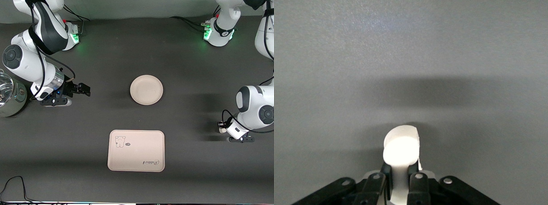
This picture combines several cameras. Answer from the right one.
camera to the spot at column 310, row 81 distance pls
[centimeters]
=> 16.0
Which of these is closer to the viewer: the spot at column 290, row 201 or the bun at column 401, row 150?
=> bun at column 401, row 150
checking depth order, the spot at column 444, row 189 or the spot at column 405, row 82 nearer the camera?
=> spot at column 444, row 189
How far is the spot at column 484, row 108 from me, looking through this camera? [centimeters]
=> 17.2
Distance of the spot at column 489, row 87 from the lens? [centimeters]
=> 16.8
